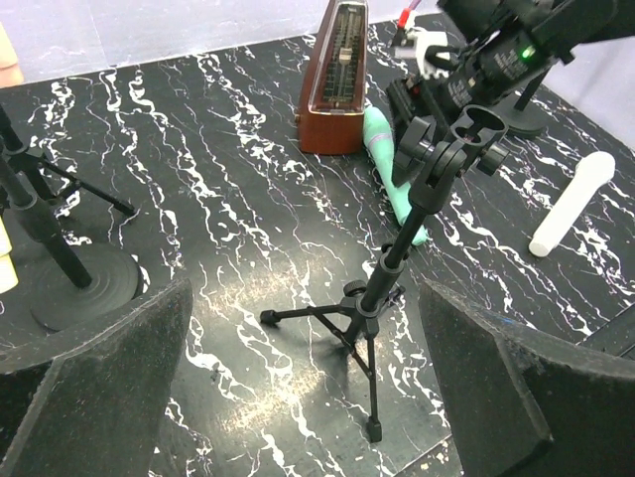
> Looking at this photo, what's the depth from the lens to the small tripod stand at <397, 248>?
26.2 centimetres
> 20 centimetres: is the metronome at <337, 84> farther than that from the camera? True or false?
True
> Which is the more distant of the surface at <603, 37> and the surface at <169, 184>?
The surface at <169, 184>
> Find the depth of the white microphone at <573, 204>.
53.4 centimetres
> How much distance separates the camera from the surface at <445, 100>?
41.7 centimetres
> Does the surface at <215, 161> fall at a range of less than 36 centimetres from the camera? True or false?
False
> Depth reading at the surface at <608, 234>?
55.2 centimetres
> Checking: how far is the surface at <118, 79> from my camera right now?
62.7 centimetres
